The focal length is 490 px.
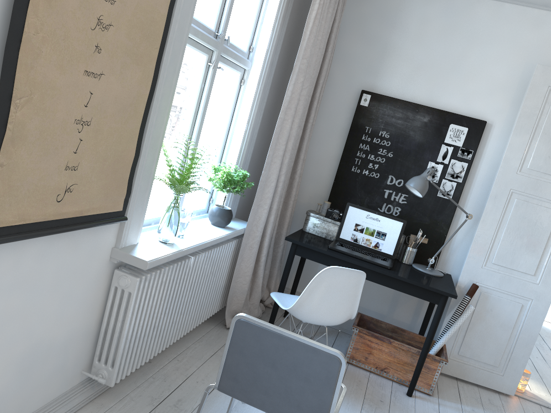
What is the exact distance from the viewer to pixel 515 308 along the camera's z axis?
3589 millimetres

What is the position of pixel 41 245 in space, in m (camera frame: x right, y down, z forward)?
(-0.82, 0.14, 1.71)

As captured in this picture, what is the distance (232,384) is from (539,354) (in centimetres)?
429

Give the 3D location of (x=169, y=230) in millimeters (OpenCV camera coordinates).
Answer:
(-523, 120, 2402)

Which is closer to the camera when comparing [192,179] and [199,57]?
[192,179]

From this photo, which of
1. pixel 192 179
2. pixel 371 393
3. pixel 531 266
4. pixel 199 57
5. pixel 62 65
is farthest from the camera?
pixel 531 266

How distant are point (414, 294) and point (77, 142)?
7.62 ft

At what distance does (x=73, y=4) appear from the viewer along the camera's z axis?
1458 mm

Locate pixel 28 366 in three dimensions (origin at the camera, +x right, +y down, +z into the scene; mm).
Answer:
(-937, 606, 1845)

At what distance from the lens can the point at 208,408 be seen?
2.47 m

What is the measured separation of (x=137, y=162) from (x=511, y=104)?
283cm

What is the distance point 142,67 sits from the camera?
188 centimetres

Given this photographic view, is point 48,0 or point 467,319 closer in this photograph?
point 48,0

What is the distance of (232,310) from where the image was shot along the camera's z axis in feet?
11.5

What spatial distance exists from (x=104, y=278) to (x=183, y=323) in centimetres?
81

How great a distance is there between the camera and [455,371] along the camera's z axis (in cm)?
370

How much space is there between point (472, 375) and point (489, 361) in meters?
0.16

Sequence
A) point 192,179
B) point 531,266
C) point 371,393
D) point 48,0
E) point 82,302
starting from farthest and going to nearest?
point 531,266
point 371,393
point 192,179
point 82,302
point 48,0

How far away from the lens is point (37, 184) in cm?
156

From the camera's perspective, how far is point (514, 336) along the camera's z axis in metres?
3.62

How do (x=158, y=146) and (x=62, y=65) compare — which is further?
(x=158, y=146)

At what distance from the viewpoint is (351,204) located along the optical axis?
3591 mm

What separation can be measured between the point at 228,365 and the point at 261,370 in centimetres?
13
